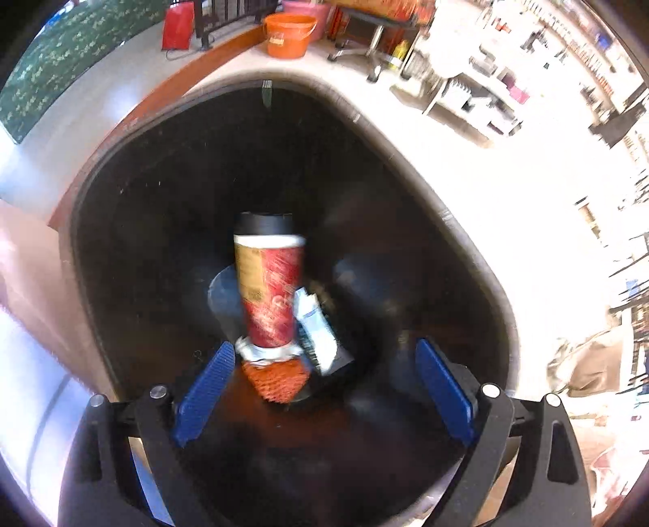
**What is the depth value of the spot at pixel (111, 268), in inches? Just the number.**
5.4

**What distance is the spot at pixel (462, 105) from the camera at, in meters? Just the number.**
0.865

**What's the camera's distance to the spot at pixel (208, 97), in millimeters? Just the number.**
133

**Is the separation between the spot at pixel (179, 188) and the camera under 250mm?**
yes

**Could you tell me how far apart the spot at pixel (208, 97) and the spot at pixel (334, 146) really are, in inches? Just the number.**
4.0

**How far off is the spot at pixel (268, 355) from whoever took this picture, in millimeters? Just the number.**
267

